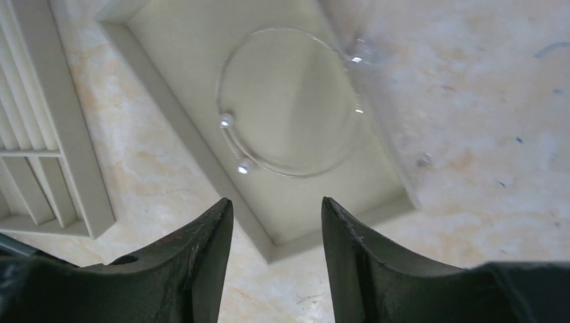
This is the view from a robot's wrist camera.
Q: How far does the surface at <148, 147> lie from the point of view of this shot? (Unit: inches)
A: around 10.2 in
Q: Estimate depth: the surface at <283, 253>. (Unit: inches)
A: around 9.7 in
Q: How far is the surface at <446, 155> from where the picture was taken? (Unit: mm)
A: around 212 mm
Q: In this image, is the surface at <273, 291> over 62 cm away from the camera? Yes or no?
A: no
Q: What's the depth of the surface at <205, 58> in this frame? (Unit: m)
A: around 0.216 m
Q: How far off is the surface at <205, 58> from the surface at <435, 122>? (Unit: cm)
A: around 17.4 cm
